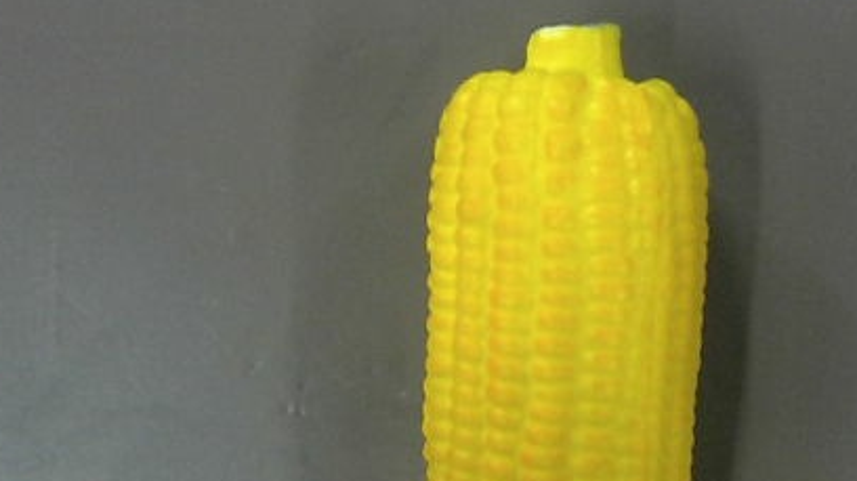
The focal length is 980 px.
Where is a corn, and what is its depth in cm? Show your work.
Position in the image: (570, 173)
Endpoints: (424, 417), (691, 424)
Size in the image = sqrt((691 - 424)**2 + (424 - 417)**2) = 267 px
Actual size ~ 4.7 cm
Distance from the camera = focal length * actual size / size in the image = 980 * 4.7 / 267 = 17.3 cm
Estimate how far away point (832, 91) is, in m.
0.205
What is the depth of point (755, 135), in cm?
20.5
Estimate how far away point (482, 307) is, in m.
0.165
